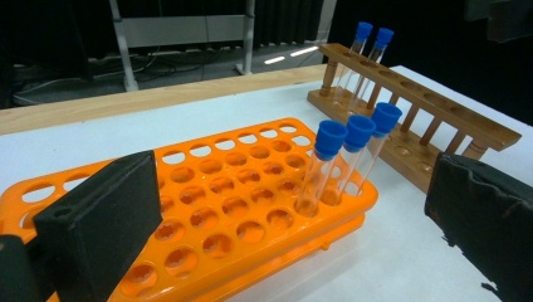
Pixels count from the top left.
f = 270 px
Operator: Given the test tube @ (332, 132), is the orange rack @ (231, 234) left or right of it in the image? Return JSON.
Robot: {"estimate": "left"}
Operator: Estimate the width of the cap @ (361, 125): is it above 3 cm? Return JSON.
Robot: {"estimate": false}
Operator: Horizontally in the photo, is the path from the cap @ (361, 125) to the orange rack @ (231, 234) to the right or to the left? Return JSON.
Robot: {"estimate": "left"}
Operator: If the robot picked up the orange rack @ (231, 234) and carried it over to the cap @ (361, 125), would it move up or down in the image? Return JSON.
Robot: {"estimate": "up"}
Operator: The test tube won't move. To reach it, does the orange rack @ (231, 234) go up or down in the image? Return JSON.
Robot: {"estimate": "up"}
